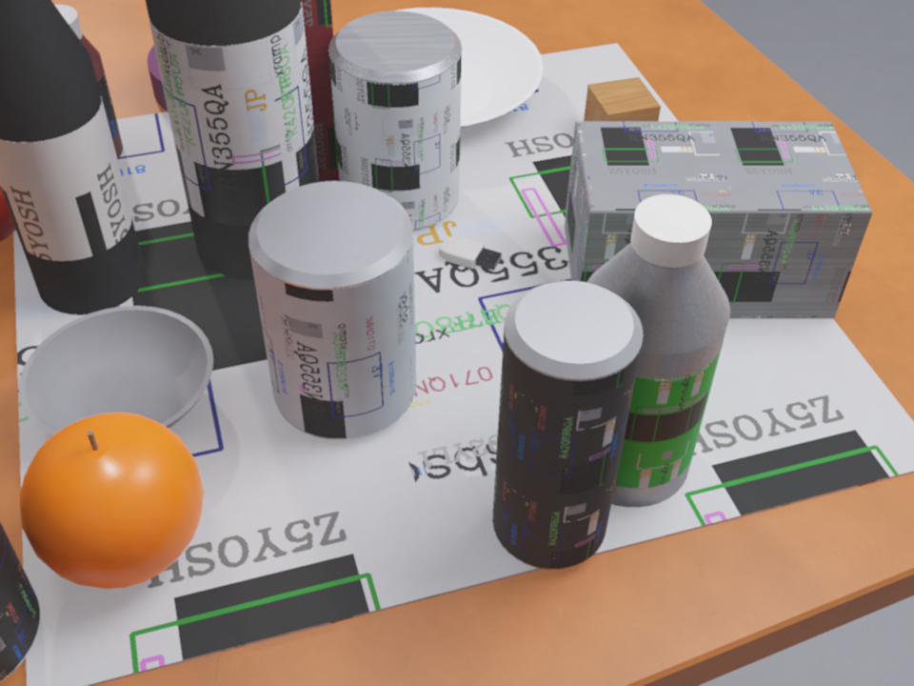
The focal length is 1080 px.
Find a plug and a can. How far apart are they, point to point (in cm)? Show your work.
Plug: at (468, 252), depth ≈ 63.3 cm
Can: at (400, 110), depth ≈ 59.1 cm
Gap in the image plane ≈ 8.3 cm
Depth gap = 63.3 − 59.1 = 4.2 cm
Straight-line distance = √(gap in the image plane² + depth gap²) = √(8.3² + 4.2²) = 9.3 cm
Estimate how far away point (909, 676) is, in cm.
136.9
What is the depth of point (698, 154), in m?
0.586
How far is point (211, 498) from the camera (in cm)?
51.6
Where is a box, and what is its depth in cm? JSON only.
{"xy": [750, 195], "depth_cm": 56.1}
